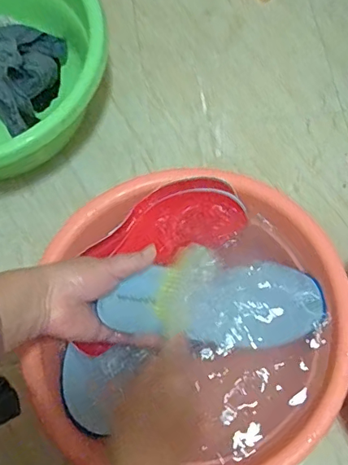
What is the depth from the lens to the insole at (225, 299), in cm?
51.7
